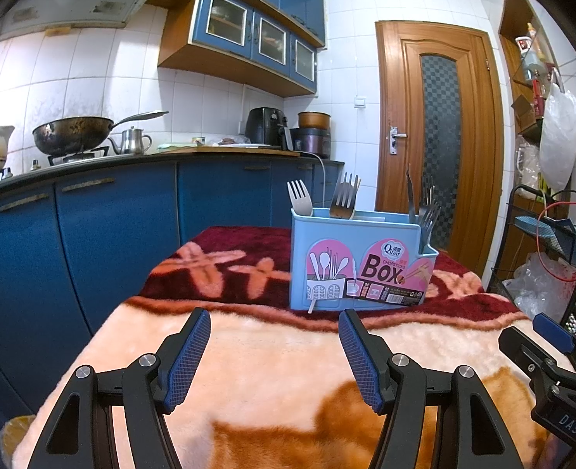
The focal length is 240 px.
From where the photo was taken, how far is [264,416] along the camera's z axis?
131 millimetres

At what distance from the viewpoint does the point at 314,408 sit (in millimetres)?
139

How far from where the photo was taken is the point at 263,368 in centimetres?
17.6

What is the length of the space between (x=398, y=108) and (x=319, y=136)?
0.563 m

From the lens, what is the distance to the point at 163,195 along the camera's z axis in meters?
0.640

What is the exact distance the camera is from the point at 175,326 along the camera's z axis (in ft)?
0.701

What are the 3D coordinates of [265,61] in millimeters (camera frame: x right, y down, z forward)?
(-110, -972, 1087)

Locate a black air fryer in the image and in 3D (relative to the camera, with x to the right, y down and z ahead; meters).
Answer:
(265, 125), at (-0.120, -0.601, 1.226)

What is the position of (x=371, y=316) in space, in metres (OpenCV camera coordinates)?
(0.096, 0.092, 0.252)

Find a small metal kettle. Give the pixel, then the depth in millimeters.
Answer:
[133, 141], 839 millimeters

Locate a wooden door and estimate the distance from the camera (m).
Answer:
[439,139], 1.178 m

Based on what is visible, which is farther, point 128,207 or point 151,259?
point 151,259

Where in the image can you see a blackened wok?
[75,135]

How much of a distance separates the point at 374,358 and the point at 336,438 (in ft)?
0.321

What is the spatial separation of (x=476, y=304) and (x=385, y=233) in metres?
0.202

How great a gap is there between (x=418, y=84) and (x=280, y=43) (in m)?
0.889

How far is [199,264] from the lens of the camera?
35.7 centimetres

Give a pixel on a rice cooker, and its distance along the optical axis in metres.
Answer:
(313, 137), 1.460 metres

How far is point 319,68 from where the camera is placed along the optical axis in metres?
1.513

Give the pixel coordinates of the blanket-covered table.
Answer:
(282, 356)

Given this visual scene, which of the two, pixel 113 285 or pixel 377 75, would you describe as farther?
pixel 377 75

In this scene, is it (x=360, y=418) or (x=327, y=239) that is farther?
(x=327, y=239)

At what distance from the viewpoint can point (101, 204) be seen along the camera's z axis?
18.92 inches
